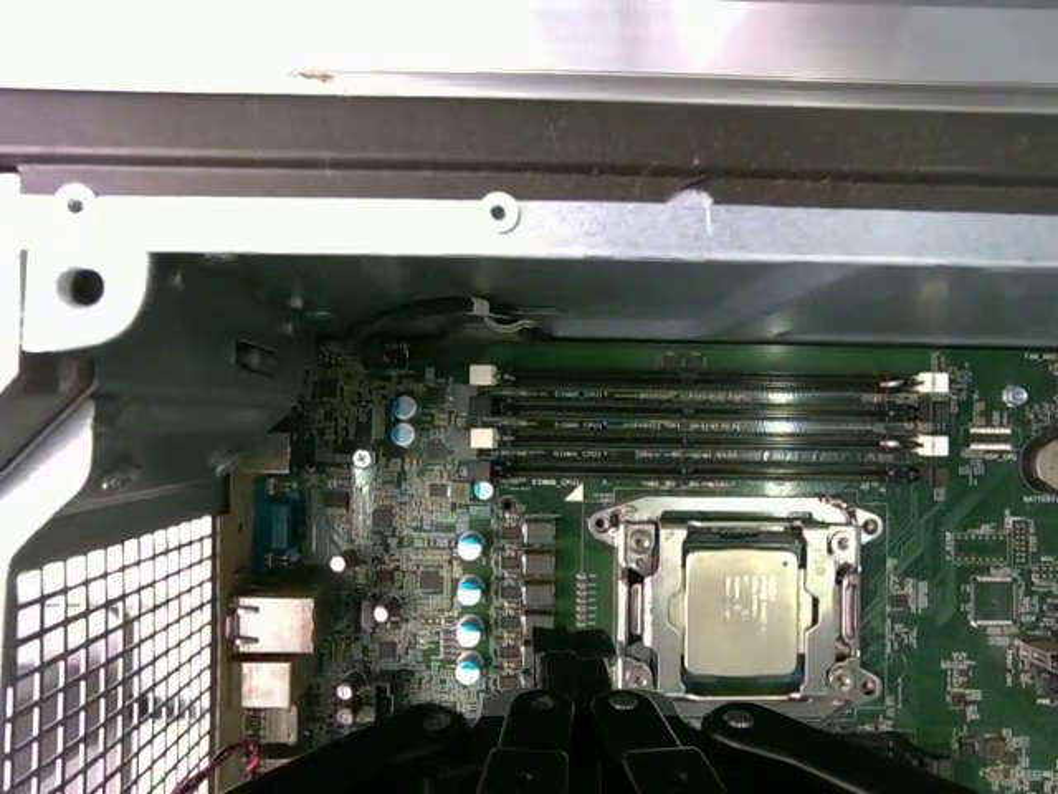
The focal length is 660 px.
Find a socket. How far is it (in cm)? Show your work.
Pixel: (676, 579)
Endpoints: (614, 605), (861, 608)
Span in pixels = √((861 − 614)² + (608 − 605)²) = 247 px
Actual span ≈ 8.4 cm
Distance from the camera = focal length × actual span ÷ span in pixels = 660 × 8.4 ÷ 247 = 22.4 cm
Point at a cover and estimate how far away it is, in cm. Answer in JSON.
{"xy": [637, 614], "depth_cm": 21.9}
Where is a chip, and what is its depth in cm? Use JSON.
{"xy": [743, 617], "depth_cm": 21.8}
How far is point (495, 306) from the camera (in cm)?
18.6
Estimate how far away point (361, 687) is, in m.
0.216
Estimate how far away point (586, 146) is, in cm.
7.6
